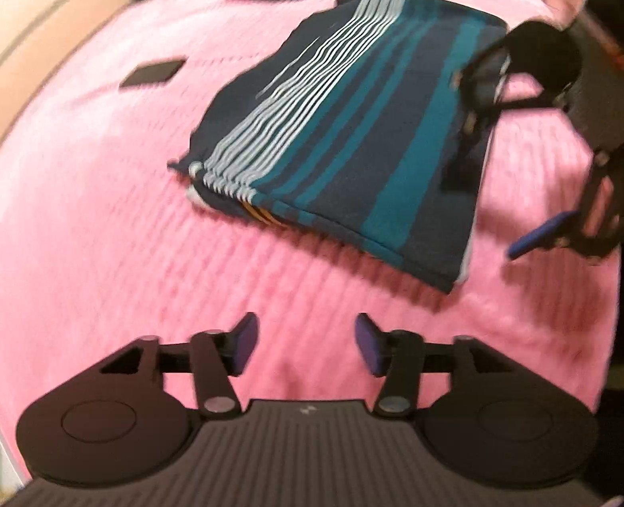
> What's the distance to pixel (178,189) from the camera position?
The camera is 31.3 centimetres from pixel (178,189).
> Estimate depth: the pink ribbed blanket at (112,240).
About 31.6 centimetres from the camera.
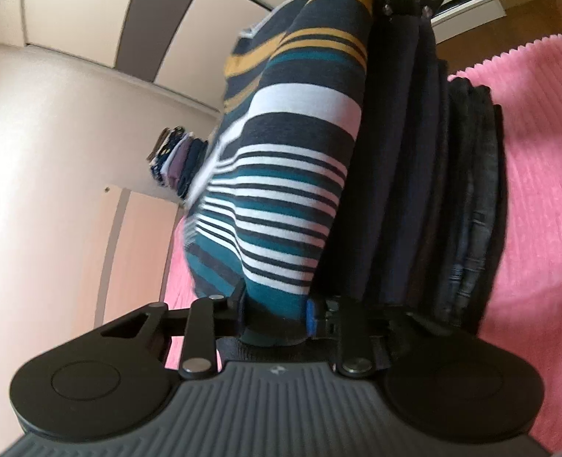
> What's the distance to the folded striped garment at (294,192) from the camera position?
The camera is 11.8 centimetres from the folded striped garment at (294,192).
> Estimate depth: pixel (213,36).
About 117.0 centimetres from the camera.
